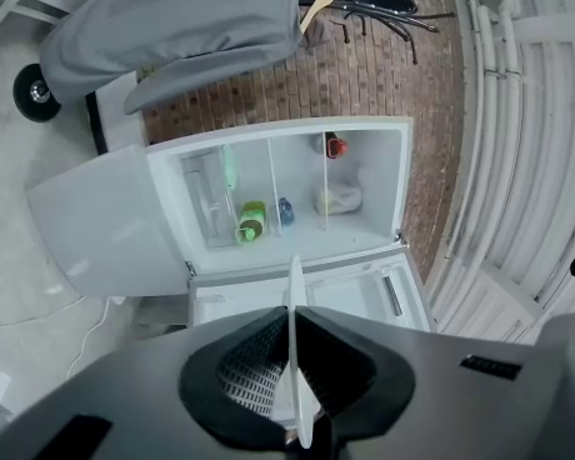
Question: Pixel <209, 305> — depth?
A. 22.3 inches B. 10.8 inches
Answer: A

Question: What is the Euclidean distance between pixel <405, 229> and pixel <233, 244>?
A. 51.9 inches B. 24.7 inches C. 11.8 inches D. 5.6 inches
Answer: A

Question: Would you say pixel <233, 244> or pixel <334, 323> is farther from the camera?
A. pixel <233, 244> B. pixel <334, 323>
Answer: A

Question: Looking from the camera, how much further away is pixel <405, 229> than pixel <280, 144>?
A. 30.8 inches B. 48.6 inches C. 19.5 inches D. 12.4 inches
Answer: C

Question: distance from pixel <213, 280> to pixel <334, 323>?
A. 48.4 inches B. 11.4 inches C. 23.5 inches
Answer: C

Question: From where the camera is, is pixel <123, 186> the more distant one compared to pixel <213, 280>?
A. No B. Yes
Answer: A

